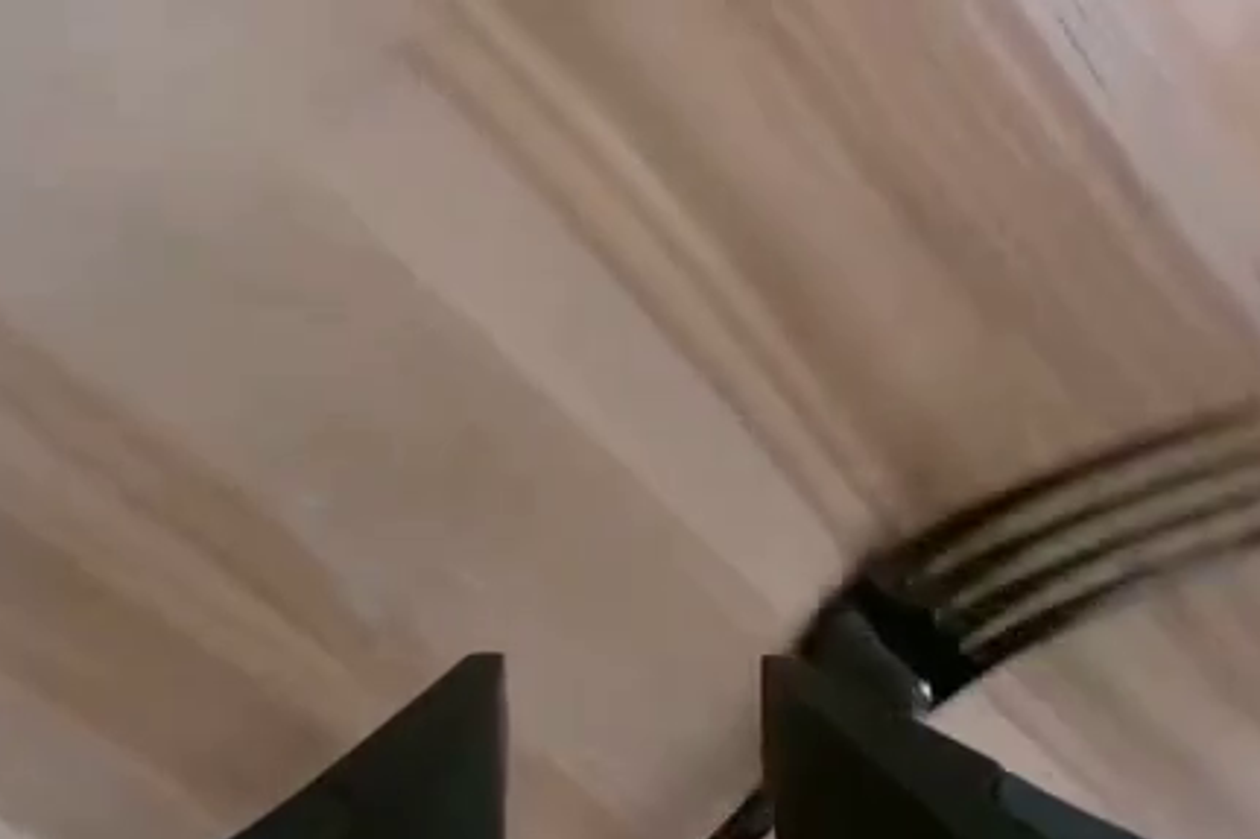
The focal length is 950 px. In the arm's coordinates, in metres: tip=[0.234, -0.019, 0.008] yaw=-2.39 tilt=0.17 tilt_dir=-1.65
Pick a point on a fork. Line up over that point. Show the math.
Fork: pixel (1185, 498)
Going straight down, the gripper lands at: (610, 622)
Error right in the picture ≈ 0.089 m
Error up in the picture ≈ 0.014 m
Picture right, in the arm's axes = (cos(yaw), sin(yaw)) = (cos(-2.39), sin(-2.39)) = (-0.731, -0.683)
Picture up, in the arm's axes = (-sin(yaw), cos(yaw)) = (0.683, -0.731)
Move = error right * picture right + error up * picture up = 0.089 * (-0.731, -0.683) + 0.014 * (0.683, -0.731) = (-0.055, -0.071) m
Target = tip + move = (0.234, -0.019) + (-0.055, -0.071) = (0.179, -0.090) m
Distance to move = sqrt((-0.055)^2 + (-0.071)^2) = 0.090 m
Already lined up (within 0.02 m)? 0.090 >= 0.02, so no
